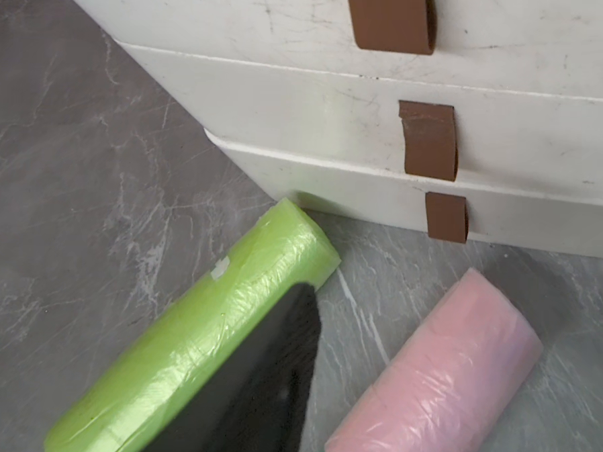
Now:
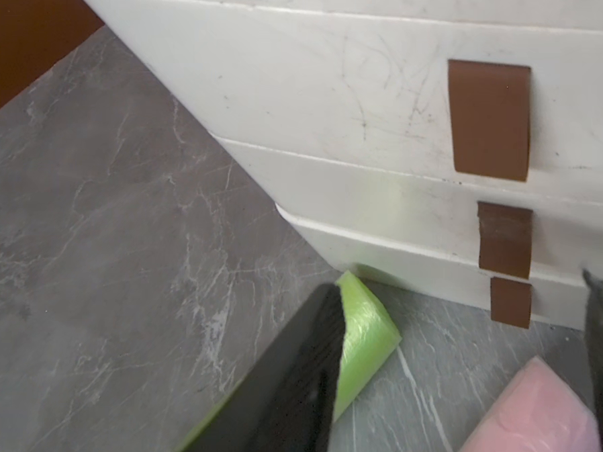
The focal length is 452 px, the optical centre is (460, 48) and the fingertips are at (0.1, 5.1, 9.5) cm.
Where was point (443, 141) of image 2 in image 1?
[348, 22]
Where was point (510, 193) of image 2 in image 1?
[428, 87]
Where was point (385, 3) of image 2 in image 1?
out of view
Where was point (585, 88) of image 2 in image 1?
out of view
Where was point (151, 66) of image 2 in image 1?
out of view
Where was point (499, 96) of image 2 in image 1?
out of view
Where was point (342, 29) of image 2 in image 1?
out of view
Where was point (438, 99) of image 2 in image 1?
out of view
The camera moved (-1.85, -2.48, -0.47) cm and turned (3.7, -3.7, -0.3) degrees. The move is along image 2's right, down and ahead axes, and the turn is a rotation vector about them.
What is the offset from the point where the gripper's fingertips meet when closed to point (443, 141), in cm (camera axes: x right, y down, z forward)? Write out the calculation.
In image 1: (348, 22)
Lens distortion: small, but non-square pixels can throw off triangulation
Depth by eye ≈ 14.0 cm
Right of the camera ≈ -0.5 cm
Down from the camera ≈ 2.7 cm
Offset = (right, down, depth) - fingertips = (-0.5, 2.7, 14.0) - (0.1, 5.1, 9.5) = (-0.6, -2.4, 4.5) cm
If I closed now, would that point be between the fingertips? no
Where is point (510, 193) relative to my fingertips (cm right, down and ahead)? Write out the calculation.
In image 1: (428, 87)
Lens distortion: small, but non-square pixels can throw off triangulation
Depth by eye ≈ 15.6 cm
Right of the camera ≈ 1.7 cm
Down from the camera ≈ 4.7 cm
Offset = (right, down, depth) - fingertips = (1.7, 4.7, 15.6) - (0.1, 5.1, 9.5) = (1.6, -0.4, 6.1) cm
If I closed now, would that point be between the fingertips? no
